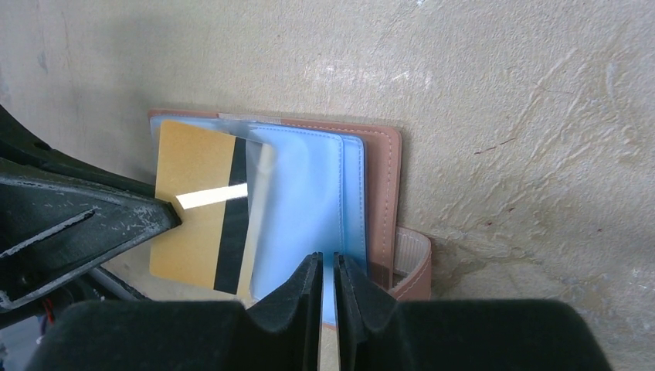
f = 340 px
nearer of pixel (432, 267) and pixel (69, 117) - Pixel (432, 267).
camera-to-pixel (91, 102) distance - 10.0 inches.
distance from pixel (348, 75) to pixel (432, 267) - 3.4 inches.
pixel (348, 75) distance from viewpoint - 5.4 inches.
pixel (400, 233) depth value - 5.5 inches.
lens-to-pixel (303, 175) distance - 5.8 inches.
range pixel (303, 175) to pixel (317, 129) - 0.8 inches.
